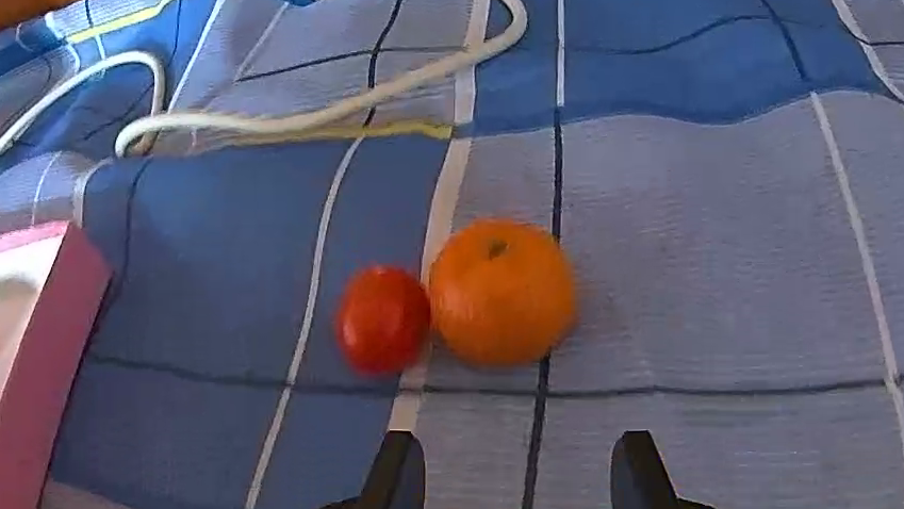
The true width of the red tomato is 2.6 centimeters.
